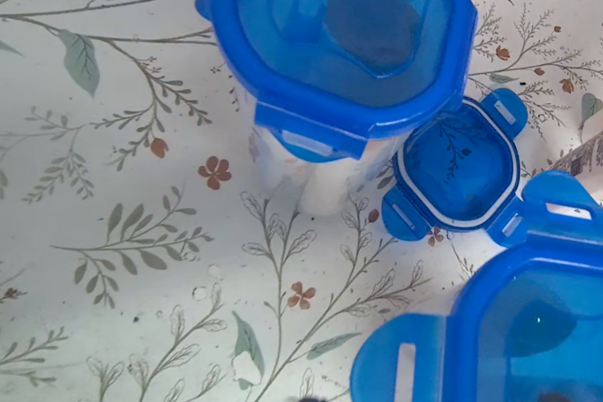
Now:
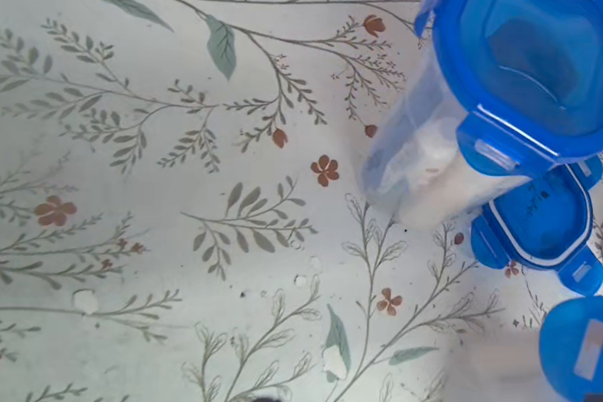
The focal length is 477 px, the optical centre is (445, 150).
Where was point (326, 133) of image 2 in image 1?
[212, 133]
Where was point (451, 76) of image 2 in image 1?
[236, 62]
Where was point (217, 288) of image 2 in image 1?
[107, 317]
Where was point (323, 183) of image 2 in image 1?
[214, 186]
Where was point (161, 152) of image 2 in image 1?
[26, 187]
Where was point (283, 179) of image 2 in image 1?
[168, 191]
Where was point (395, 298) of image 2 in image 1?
[308, 290]
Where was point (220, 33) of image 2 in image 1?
[77, 47]
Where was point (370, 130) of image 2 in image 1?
hidden
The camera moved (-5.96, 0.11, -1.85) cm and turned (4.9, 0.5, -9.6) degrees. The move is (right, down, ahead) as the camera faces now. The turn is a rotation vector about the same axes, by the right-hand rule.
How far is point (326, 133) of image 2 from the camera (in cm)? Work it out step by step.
Match in image 1: (212, 133)
Lens distortion: small
Without the rotation = (212, 133) rotated by (-4.9, -0.5, 9.6) degrees = (210, 135)
Disparity in x = 210 - 326 = -116 px
Pixels from centre = 210 - 445 = -235 px
Depth = (focal length × move right - pixels from centre × move ahead) / disparity = (477 × (-5.96) - (-235) × (-1.85)) / (-116) = (-2842.92 - 434.75) / (-116) = -3277.67 / (-116) = 28.3 cm
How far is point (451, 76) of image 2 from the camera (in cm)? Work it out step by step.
Match in image 1: (236, 62)
Lens distortion: small, but non-square pixels can throw off triangulation
Estimated depth ≈ 15.8 cm
